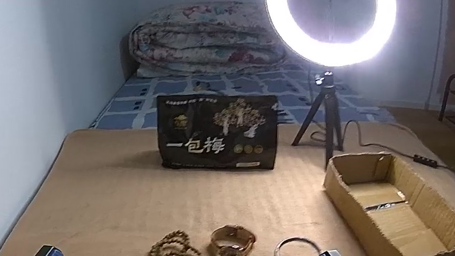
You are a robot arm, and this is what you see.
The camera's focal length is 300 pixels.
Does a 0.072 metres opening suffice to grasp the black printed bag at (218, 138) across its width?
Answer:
nope
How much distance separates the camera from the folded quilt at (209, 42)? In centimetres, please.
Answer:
Close to 125 centimetres.
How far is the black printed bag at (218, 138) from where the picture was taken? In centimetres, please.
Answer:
Estimated at 59 centimetres.
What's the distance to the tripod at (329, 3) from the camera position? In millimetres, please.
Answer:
Looks like 467 millimetres.
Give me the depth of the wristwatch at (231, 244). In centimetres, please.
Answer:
43 centimetres from the camera.
